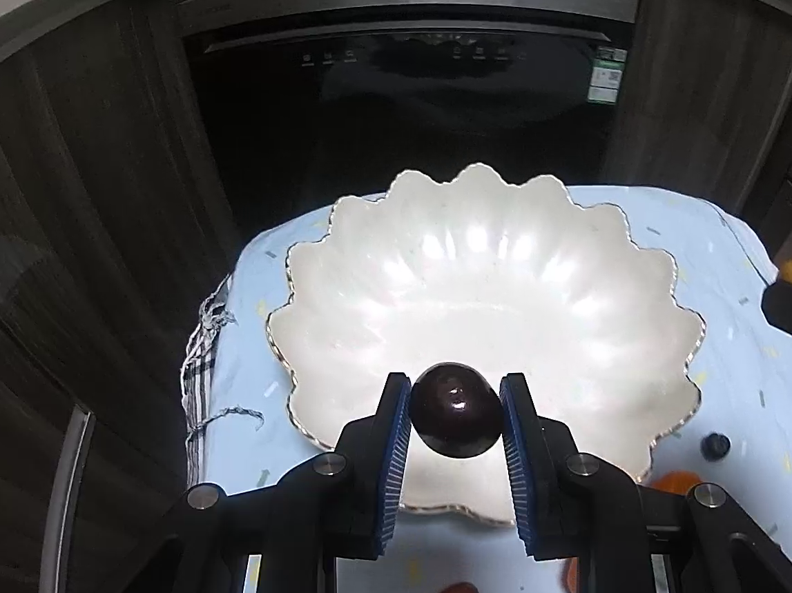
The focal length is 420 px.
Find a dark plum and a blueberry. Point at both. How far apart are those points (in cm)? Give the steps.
Dark plum: at (456, 418), depth ≈ 10.5 cm
Blueberry: at (714, 445), depth ≈ 24.5 cm
Difference across the image ≈ 20.5 cm
Depth difference = 24.5 - 10.5 = 14.0 cm
Distance = √(difference across the image² + depth difference²) = √(20.5² + 14.0²) = 24.8 cm
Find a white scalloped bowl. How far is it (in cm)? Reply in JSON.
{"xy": [480, 291], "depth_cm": 34.2}
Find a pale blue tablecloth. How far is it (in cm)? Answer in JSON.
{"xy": [770, 429], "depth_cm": 25.5}
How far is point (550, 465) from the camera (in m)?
0.08
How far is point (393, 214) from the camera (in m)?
0.34
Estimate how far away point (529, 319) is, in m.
0.33
